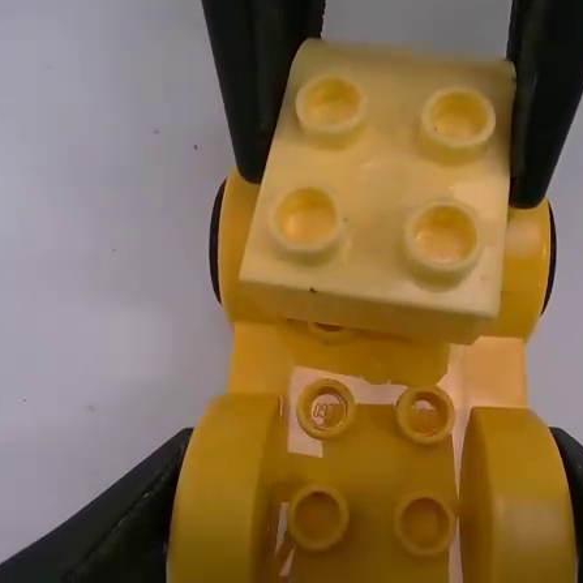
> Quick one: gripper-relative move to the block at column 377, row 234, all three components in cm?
right: 0.2 centimetres / up: 4.9 centimetres / back: 1.0 centimetres
